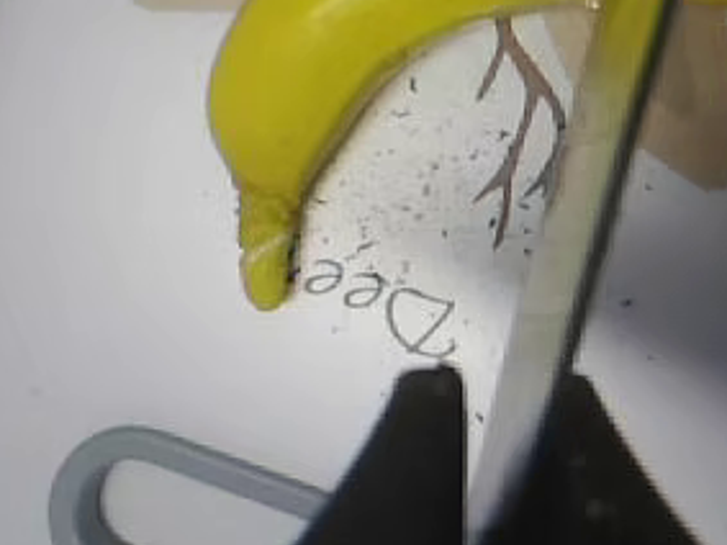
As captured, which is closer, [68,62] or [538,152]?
[538,152]

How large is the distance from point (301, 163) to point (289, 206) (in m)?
0.012

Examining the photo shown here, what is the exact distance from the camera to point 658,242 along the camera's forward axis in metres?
0.272

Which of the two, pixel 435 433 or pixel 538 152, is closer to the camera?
pixel 435 433

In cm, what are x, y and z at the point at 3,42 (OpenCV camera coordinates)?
(-8.4, -5.4, 29.9)

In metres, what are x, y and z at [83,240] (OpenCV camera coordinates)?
(-0.065, -0.008, 0.302)

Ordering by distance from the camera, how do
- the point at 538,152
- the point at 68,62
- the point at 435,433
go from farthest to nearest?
the point at 68,62
the point at 538,152
the point at 435,433

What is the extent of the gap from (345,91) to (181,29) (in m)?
0.055

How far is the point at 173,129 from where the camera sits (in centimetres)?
29.3

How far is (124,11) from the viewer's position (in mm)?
292

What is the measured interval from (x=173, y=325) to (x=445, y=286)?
0.065 m

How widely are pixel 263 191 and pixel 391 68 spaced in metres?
0.037

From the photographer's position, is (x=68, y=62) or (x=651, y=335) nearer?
(x=651, y=335)

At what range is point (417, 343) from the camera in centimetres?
28.7

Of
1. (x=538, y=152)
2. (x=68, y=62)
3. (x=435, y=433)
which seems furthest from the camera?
(x=68, y=62)

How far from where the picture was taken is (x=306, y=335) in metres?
0.293

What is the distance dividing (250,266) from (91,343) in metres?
0.052

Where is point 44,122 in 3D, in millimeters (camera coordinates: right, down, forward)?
(-74, -35, 300)

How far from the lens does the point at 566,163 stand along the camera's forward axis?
0.819ft

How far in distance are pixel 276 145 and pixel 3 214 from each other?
0.082 meters

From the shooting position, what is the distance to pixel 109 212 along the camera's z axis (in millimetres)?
300

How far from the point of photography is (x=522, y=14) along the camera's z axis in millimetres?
269

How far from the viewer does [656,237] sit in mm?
271
